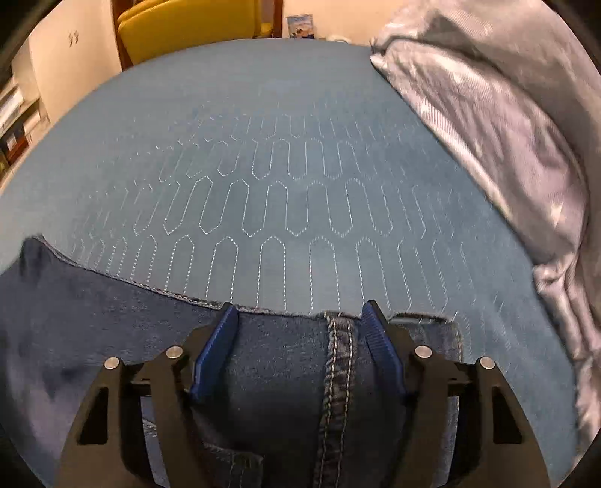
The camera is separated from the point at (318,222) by 18.4 centimetres.
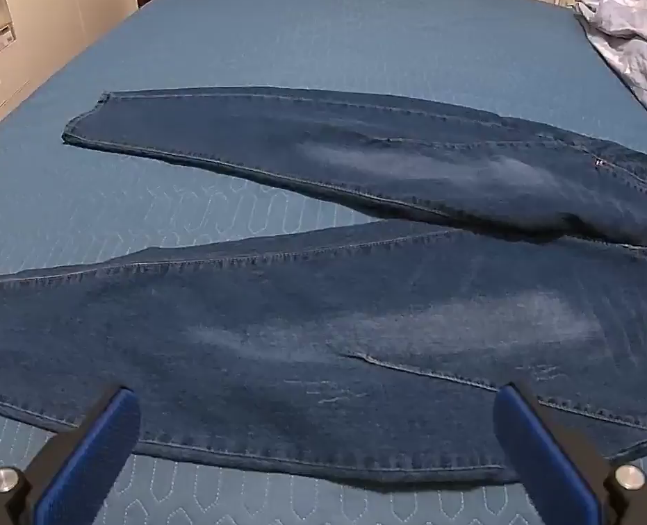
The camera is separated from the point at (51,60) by 154.4 centimetres.
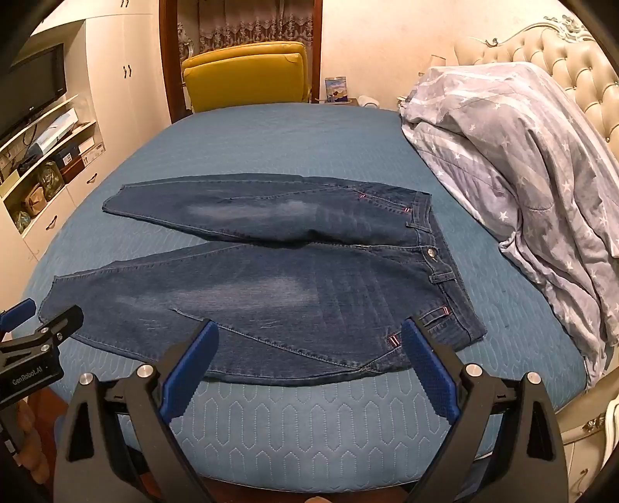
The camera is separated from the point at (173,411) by 5.8 centimetres.
